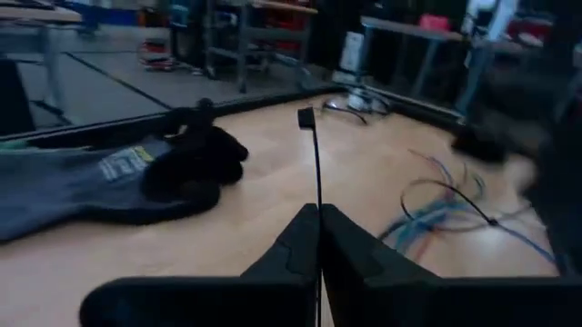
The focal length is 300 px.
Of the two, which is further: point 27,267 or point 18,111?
point 18,111

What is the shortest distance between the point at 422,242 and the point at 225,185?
0.655 feet

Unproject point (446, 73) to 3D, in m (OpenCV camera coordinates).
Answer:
(1.473, -0.889, 2.794)

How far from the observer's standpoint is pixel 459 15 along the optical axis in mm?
2614

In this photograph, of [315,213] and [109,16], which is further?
[109,16]

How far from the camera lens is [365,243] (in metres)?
0.073

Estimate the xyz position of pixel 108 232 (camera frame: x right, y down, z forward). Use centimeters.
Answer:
(-14.1, 5.1, 22.4)

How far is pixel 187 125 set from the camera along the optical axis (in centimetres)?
29.7

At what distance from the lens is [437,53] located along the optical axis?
2644 millimetres

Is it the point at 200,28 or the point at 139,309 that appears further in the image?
the point at 200,28

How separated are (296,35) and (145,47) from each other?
1.862 metres

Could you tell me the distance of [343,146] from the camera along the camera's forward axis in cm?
44.6

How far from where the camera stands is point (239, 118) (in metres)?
0.478

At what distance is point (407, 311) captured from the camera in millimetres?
42

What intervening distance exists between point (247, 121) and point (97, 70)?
352.0 centimetres

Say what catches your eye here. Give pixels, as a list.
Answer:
- ziptie (317,165)

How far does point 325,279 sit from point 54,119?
8.513ft

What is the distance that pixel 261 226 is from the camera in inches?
10.20
